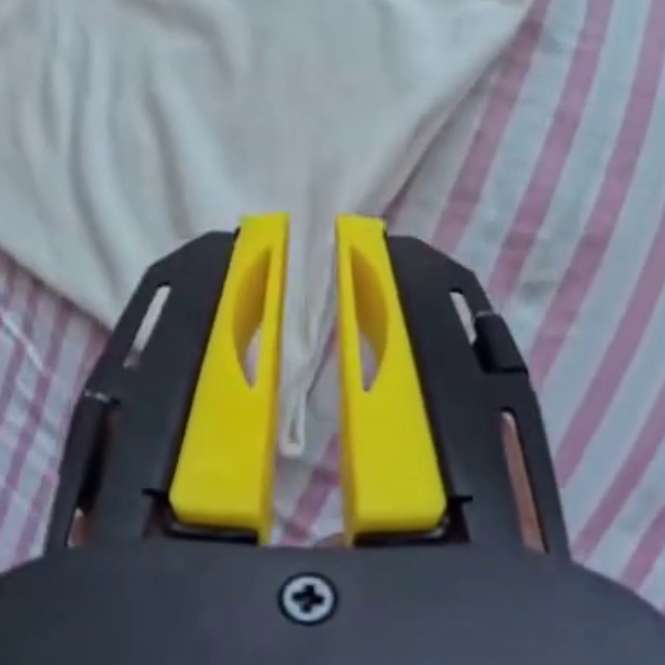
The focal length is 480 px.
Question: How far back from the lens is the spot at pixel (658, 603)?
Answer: 272 mm

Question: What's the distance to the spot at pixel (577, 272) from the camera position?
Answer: 282 mm

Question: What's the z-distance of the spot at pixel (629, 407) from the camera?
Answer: 277 mm

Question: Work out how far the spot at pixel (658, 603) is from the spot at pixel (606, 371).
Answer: 177 mm

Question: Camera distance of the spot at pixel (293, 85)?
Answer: 325 mm

